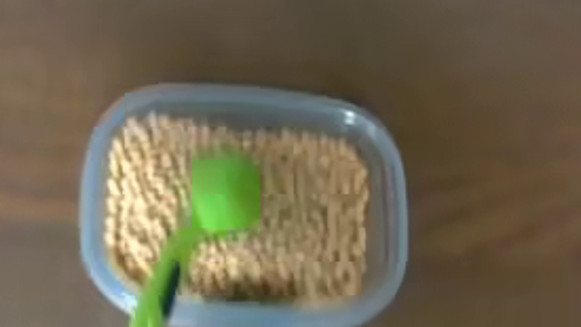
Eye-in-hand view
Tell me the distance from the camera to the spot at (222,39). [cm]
about 44.3 cm
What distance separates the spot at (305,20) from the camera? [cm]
about 46.1 cm
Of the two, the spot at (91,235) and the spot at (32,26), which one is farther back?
the spot at (32,26)
